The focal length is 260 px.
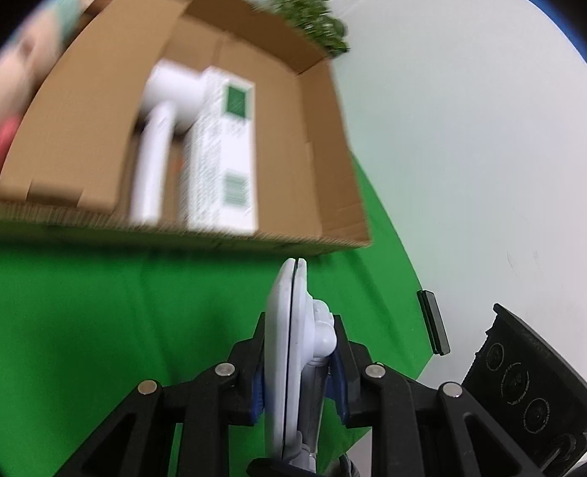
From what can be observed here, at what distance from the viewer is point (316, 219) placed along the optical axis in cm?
35.2

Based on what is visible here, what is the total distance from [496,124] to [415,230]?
38.8 cm

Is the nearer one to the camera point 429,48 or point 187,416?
point 187,416

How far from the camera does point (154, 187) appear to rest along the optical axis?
0.551 feet

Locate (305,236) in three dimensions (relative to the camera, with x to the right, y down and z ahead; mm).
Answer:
(15, -3, 327)

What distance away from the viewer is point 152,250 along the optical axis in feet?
0.61

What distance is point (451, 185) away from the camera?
57.3 centimetres

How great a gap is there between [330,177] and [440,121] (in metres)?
0.50

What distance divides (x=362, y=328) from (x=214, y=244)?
242 millimetres

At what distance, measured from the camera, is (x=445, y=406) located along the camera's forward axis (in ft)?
0.18

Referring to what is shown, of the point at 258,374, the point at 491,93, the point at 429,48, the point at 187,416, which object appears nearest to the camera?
the point at 187,416

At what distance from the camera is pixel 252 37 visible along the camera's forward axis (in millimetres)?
315

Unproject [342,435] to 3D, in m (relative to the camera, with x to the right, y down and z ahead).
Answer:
(0.050, 0.206, 0.210)

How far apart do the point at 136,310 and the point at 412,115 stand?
0.80 meters

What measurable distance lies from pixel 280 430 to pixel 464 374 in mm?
672

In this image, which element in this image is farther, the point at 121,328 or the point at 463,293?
the point at 463,293

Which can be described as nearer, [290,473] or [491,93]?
[290,473]

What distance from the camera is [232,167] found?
21.8cm

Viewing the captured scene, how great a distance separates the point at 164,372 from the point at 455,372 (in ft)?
2.22

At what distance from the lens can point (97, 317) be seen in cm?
13.3

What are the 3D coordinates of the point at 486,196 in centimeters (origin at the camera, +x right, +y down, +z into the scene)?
(47.5, -11.1, 50.5)

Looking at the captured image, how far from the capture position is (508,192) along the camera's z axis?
1.518 ft

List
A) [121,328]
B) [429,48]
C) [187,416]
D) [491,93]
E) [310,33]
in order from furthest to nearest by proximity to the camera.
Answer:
[310,33]
[429,48]
[491,93]
[121,328]
[187,416]
